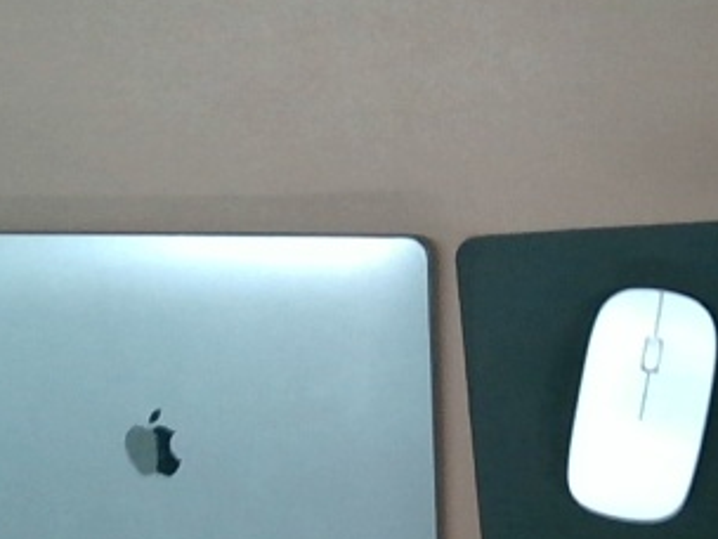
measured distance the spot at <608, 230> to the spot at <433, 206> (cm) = 8.2
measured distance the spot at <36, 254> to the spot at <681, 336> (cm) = 32.1
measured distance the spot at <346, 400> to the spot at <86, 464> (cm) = 15.3
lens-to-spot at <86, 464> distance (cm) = 50.4
